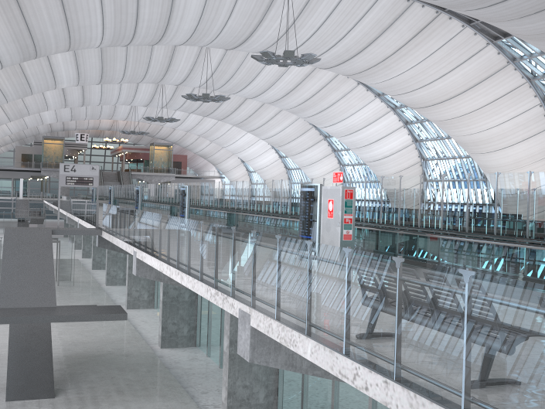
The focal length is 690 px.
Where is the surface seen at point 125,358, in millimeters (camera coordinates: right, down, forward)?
(-5744, 6018, 26997)

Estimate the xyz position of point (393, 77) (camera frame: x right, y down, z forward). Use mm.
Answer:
(8810, -9259, 49825)

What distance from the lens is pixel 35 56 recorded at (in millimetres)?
42807

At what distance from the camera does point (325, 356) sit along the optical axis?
7204 mm

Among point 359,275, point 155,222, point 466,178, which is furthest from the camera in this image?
point 155,222

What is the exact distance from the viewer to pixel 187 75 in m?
62.1

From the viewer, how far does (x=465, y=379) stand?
491 centimetres

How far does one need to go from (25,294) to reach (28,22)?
71.4ft

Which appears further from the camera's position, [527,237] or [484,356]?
[527,237]

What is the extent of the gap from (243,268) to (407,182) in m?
8.72

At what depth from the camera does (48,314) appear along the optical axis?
65.5ft

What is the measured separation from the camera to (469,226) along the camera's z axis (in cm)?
1503

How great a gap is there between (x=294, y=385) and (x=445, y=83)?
34.6 meters

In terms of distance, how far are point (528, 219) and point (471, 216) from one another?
1.81 meters

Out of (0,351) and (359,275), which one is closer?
(359,275)

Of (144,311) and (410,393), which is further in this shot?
(144,311)

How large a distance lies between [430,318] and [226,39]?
4246cm

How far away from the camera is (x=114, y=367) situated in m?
25.5

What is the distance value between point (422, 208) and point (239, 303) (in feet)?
26.5

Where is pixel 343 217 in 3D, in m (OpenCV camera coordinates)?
(1.54, 0.28, 14.79)

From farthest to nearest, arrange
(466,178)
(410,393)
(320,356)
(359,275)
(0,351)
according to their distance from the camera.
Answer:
(0,351)
(466,178)
(320,356)
(359,275)
(410,393)

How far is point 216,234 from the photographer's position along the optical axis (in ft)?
37.0

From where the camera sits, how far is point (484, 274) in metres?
4.74
